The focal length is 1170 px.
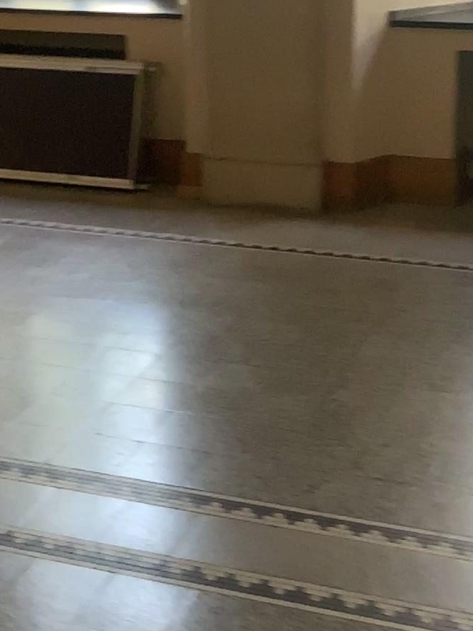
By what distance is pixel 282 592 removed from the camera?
262cm

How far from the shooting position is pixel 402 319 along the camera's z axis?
4.19 m

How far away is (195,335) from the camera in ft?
13.3

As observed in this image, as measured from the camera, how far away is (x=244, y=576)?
2.68 metres

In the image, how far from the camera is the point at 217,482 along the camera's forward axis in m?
3.08

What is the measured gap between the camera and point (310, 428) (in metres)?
3.38

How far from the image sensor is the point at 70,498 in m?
3.00
